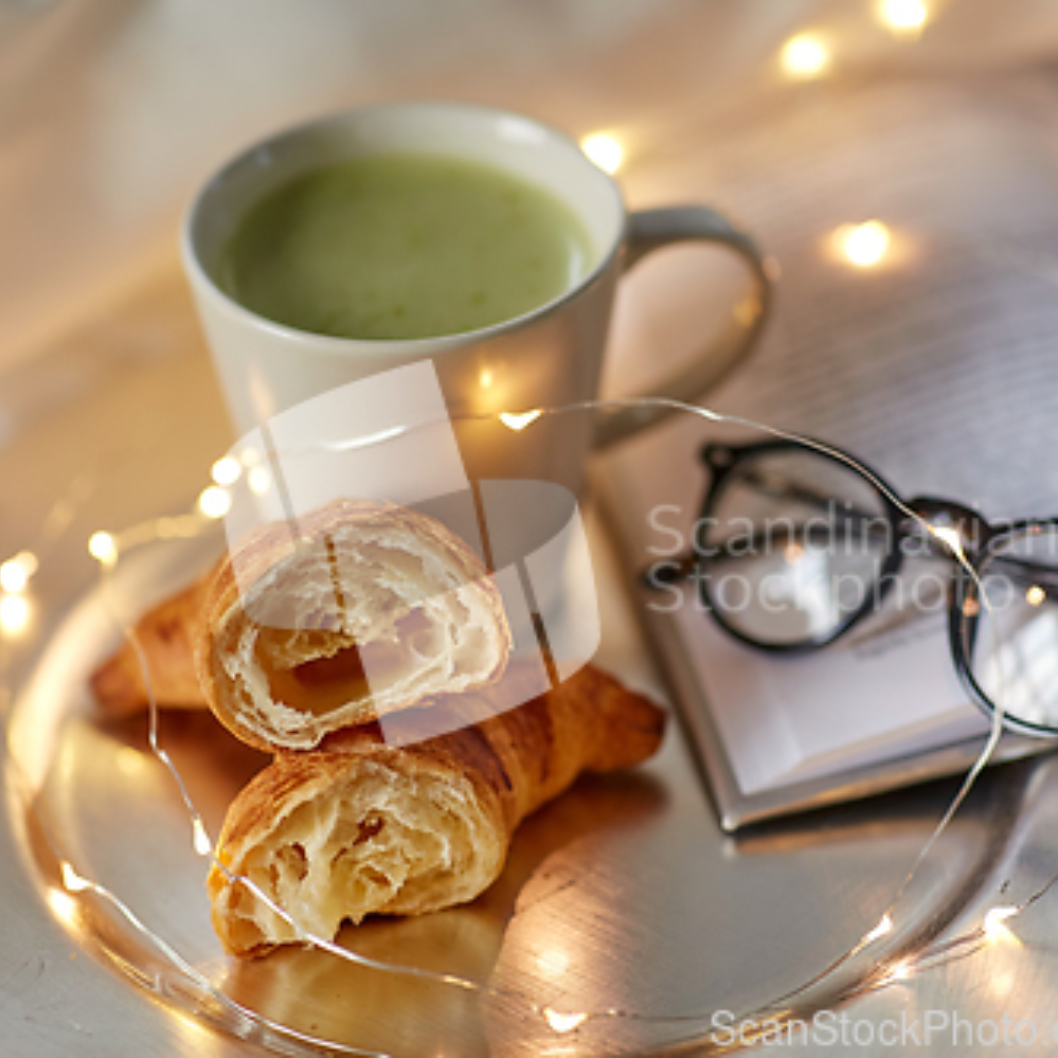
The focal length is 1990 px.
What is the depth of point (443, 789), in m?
0.38
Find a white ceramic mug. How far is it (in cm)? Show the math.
Pixel: (487, 351)
Edge pixels: (182, 249), (754, 332)
Size in the image = sqrt((754 - 182)^2 + (332 - 249)^2) = 578 px
Actual size ≈ 12.3 cm
Distance from the camera = focal length * actual size / size in the image = 1990 * 12.3 / 578 = 42.3 cm
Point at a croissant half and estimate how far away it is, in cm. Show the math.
Pixel: (411, 811)
Edge pixels: (211, 900), (656, 706)
Size in the image = sqrt((656 - 211)^2 + (900 - 706)^2) = 485 px
Actual size ≈ 9.3 cm
Distance from the camera = focal length * actual size / size in the image = 1990 * 9.3 / 485 = 38.2 cm
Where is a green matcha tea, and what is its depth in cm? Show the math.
Pixel: (401, 249)
Edge pixels: (223, 255), (589, 243)
Size in the image = sqrt((589 - 223)^2 + (255 - 243)^2) = 366 px
Actual size ≈ 8.0 cm
Distance from the camera = focal length * actual size / size in the image = 1990 * 8.0 / 366 = 43.5 cm
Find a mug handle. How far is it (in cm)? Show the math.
Pixel: (725, 347)
Edge pixels: (659, 420), (716, 211)
Size in the image = sqrt((716 - 659)^2 + (420 - 211)^2) = 217 px
Actual size ≈ 5.1 cm
Distance from the camera = focal length * actual size / size in the image = 1990 * 5.1 / 217 = 46.8 cm
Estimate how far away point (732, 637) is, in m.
0.45
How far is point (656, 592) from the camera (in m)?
0.47
